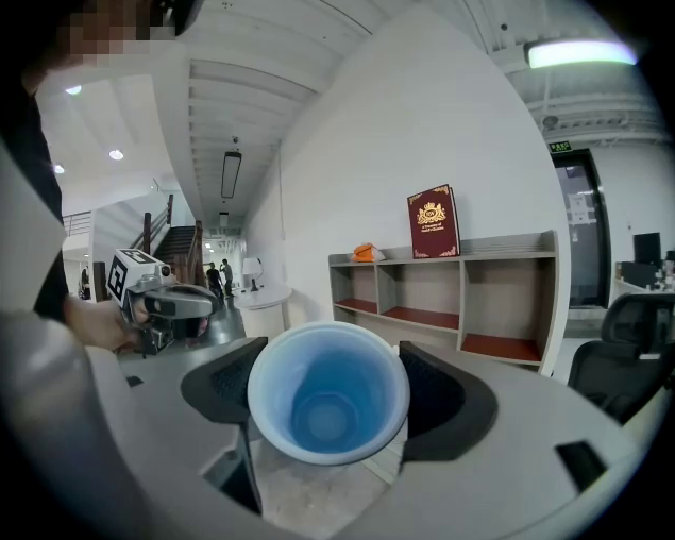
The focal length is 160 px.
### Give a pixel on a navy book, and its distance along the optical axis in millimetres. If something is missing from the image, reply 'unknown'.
unknown

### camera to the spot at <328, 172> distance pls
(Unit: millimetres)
~994 mm

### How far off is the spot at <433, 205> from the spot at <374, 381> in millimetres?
~538 mm

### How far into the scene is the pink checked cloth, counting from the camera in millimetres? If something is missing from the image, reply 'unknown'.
unknown

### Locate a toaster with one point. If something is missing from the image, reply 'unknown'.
unknown

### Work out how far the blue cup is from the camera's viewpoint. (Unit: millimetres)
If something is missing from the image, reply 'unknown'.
~100 mm

